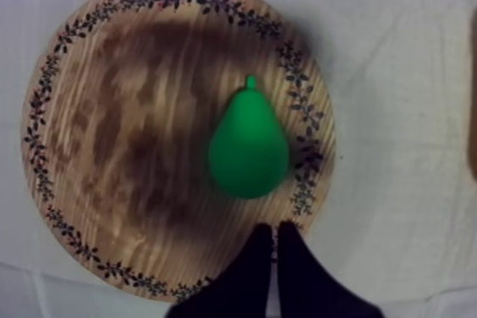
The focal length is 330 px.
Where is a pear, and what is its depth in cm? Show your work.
Pixel: (247, 154)
Edge pixels: (229, 195), (272, 107)
Size in pixels = √((272 - 229)² + (195 - 107)²) = 98 px
True size ≈ 7.1 cm
Depth = focal length · true size / size in pixels = 330 · 7.1 / 98 = 23.9 cm
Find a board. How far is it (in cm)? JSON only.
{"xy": [104, 144], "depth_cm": 26.4}
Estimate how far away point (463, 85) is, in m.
0.293
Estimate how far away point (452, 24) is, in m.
0.282
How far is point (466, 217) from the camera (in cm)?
31.8
